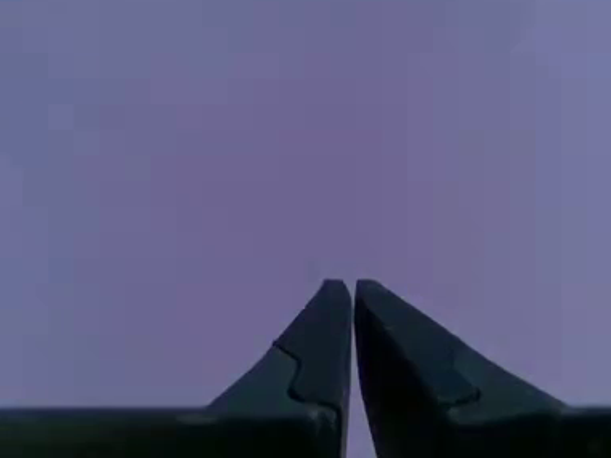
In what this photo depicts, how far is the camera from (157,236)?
0.14m

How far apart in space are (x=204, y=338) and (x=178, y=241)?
2.8 cm

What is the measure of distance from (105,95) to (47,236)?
4.1 centimetres

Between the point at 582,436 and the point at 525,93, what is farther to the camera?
the point at 525,93

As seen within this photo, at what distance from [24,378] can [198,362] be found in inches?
1.82

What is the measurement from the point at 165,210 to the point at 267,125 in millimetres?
36

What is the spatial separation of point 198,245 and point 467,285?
78mm

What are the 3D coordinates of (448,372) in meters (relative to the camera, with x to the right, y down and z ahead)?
(0.018, 0.018, 0.066)

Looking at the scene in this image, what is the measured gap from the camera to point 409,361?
0.07 m

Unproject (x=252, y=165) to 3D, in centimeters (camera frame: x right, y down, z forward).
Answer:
(-1.5, -1.8, 14.4)

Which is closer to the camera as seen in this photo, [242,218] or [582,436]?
[582,436]

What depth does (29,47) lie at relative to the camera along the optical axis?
137mm

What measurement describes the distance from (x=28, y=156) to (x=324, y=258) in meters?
0.09

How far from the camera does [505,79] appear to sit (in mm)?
150

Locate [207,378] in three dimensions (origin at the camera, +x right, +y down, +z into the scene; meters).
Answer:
(-0.027, 0.041, 0.145)

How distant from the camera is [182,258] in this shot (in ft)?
0.47

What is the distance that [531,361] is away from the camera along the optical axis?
0.504ft

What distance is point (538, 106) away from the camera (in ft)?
0.49

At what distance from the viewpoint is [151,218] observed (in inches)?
5.57

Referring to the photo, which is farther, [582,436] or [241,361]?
[241,361]

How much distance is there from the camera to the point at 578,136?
15.2 centimetres
